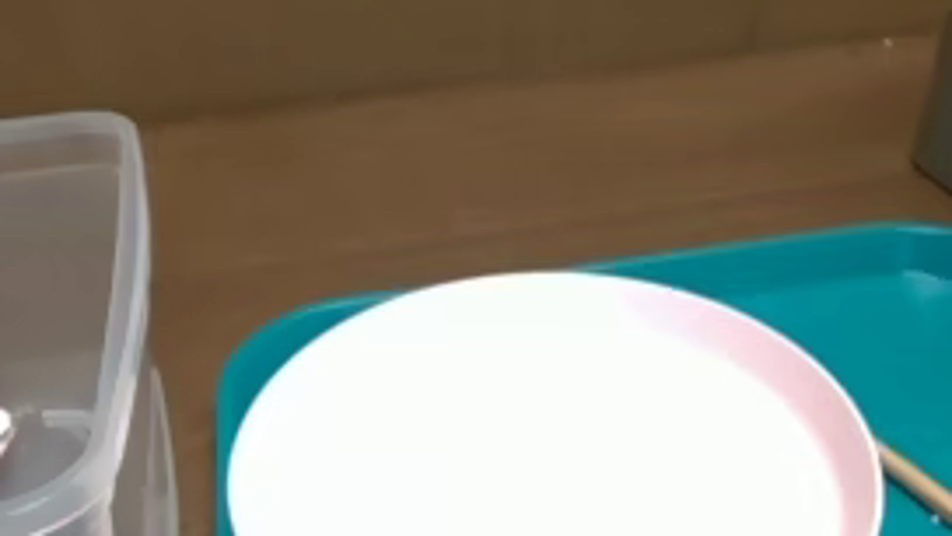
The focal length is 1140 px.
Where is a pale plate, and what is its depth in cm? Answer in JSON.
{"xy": [554, 495], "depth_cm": 33.8}
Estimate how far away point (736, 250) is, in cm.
43.3
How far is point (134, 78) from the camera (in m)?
0.595
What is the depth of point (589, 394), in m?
0.376
